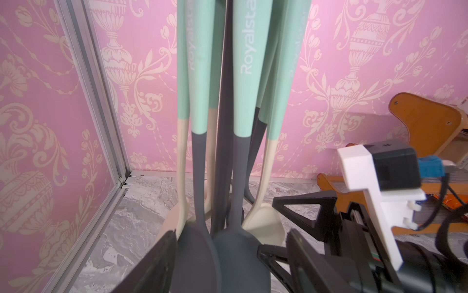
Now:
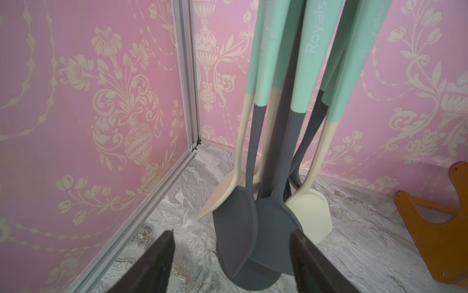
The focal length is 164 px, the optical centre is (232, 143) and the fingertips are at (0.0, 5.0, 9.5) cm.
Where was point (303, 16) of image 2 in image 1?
[231, 35]
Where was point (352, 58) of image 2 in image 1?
[281, 76]
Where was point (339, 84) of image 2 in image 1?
[274, 102]
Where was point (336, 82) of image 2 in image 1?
[271, 101]
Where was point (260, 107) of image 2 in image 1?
[199, 135]
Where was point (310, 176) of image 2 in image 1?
[260, 191]
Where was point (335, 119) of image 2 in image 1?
[274, 136]
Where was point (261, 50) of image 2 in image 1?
[189, 71]
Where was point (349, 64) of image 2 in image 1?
[279, 81]
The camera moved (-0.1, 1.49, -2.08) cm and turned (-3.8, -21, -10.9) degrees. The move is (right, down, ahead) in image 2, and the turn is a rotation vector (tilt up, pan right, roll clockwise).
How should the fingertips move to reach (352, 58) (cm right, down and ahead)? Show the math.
Match in image 1: (281, 76)
Lens distortion: small
Without the rotation = (281, 76) rotated by (3.8, 21, 10.9) degrees = (379, 66)
Shift in x = 379 - 352 = 27 px
Pixels from centre = 379 - 232 = 147 px
Depth = (focal length * move right - pixels from centre * move ahead) / shift = (164 * (-0.1) - 147 * (-2.08)) / 27 = (-16.4 - (-305.76)) / 27 = 289.36 / 27 = 10.7 cm
Right of the camera ≈ 7.9 cm
Down from the camera ≈ -5.2 cm
From the fingertips = (right, down, depth) - fingertips = (7.9, -5.2, 10.7) - (0.0, 5.0, 9.5) = (7.9, -10.2, 1.2) cm
Between the fingers? no
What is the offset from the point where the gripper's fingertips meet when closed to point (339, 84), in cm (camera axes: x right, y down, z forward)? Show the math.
Match in image 1: (274, 102)
Lens distortion: small
Without the rotation = (274, 102) rotated by (3.8, 21, 10.9) degrees = (360, 98)
Shift in x = 360 - 339 = 21 px
Pixels from centre = 360 - 232 = 128 px
Depth = (focal length * move right - pixels from centre * move ahead) / shift = (164 * (-0.1) - 128 * (-2.08)) / 21 = (-16.4 - (-266.24)) / 21 = 249.84 / 21 = 11.9 cm
Right of the camera ≈ 7.8 cm
Down from the camera ≈ -4.1 cm
From the fingertips = (right, down, depth) - fingertips = (7.8, -4.1, 11.9) - (0.0, 5.0, 9.5) = (7.8, -9.1, 2.4) cm
Between the fingers? no
